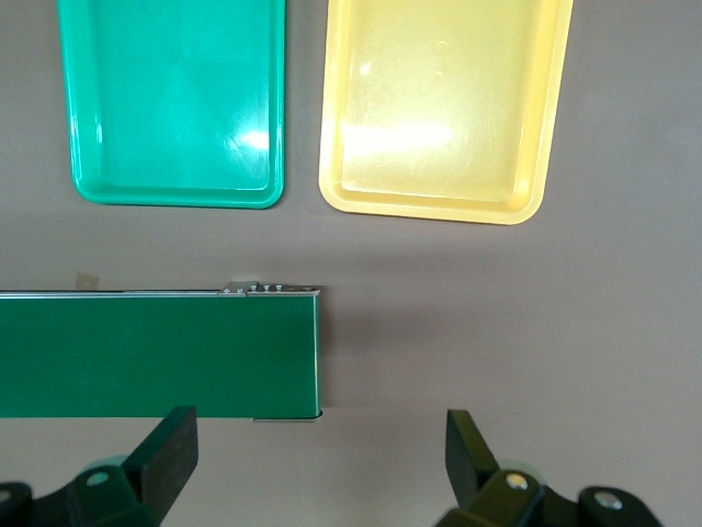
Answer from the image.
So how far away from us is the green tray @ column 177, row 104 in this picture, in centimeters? 51.0 cm
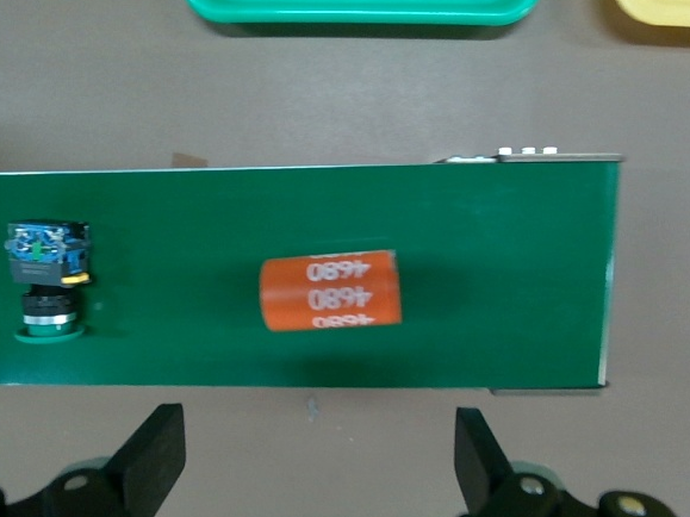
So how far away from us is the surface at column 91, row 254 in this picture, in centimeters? 31.0 cm
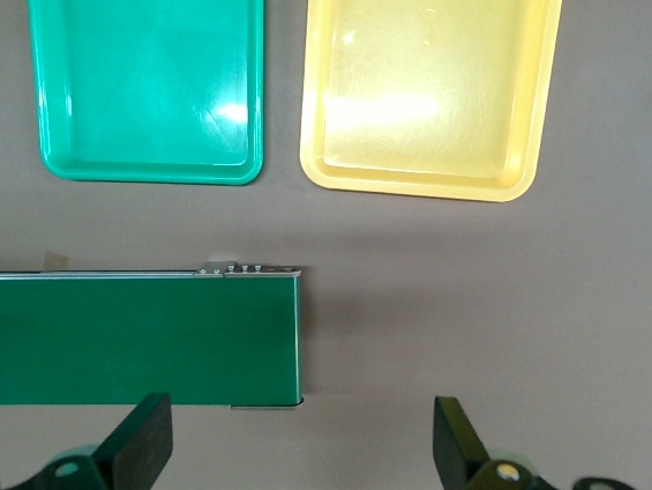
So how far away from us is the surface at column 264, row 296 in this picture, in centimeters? 48.7 cm
